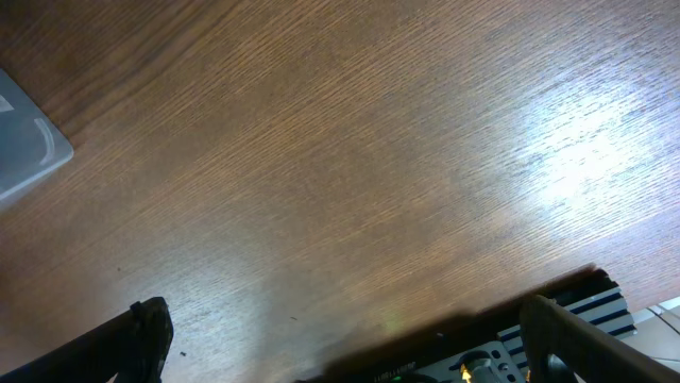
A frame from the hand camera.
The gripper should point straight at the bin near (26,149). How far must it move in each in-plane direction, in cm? 19.9 cm to the left and 0.4 cm up.
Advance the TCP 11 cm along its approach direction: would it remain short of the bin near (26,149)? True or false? True.
